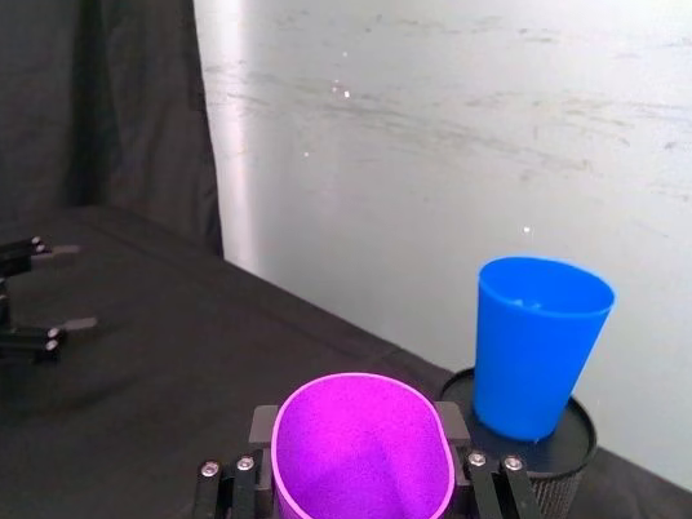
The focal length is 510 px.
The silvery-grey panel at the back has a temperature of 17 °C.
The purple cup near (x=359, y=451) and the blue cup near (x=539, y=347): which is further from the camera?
The blue cup

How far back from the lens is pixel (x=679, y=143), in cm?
Approx. 55.6 centimeters

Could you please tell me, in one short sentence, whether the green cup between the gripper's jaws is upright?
The cup between the gripper's jaws is purple rather than green, and it appears upright with its opening facing up.

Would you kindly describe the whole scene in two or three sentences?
A gripper at the bottom of the view holds a purple cup, and a blue cup stands on a round black object to its right. The surface is covered in dark cloth, with a scuffed silvery-grey panel behind and a dark curtain at the left. Parts of another black mechanical device are visible at the left edge.

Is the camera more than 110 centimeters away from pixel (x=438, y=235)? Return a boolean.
False

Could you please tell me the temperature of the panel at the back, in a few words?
17 °C

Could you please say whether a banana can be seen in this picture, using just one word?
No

